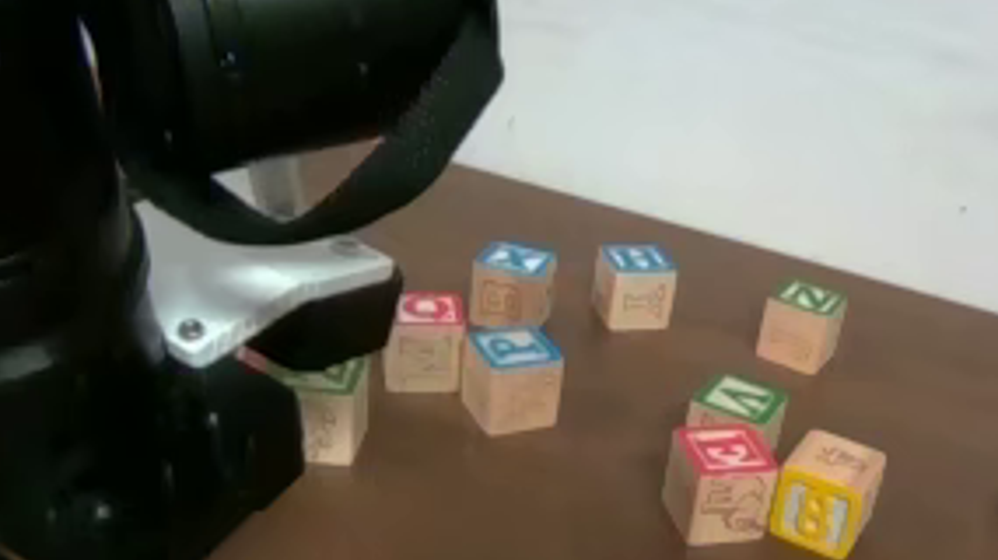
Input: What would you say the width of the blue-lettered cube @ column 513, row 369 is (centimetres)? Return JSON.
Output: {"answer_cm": 3.8}
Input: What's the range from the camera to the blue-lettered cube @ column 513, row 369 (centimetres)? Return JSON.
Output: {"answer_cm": 43.5}
